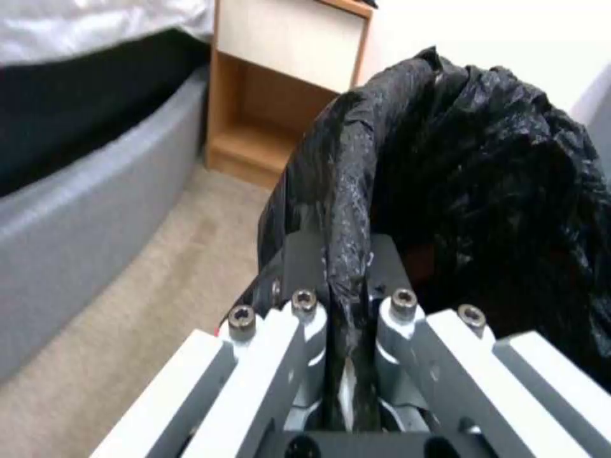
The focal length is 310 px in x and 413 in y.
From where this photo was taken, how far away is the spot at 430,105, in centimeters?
17.1
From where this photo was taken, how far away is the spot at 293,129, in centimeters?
119.3
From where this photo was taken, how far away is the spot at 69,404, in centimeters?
44.8
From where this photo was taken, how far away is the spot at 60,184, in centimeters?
47.6
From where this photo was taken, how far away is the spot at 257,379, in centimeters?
6.6
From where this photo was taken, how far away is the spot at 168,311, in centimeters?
59.8
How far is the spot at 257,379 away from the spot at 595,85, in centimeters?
141.8
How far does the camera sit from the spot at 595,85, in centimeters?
102.2
